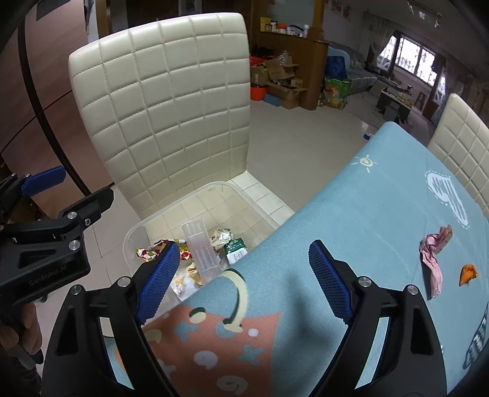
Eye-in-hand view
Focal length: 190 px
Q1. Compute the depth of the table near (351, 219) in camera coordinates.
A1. Around 17.9 cm

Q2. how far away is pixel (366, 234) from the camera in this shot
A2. Around 16.6 cm

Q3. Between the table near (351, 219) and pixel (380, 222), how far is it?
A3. Around 4.2 cm

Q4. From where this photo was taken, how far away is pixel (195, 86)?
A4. Around 34.8 cm

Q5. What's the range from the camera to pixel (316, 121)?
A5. Around 180.3 cm

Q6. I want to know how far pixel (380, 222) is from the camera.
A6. Around 17.5 cm

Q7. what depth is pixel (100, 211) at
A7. Around 10.3 cm

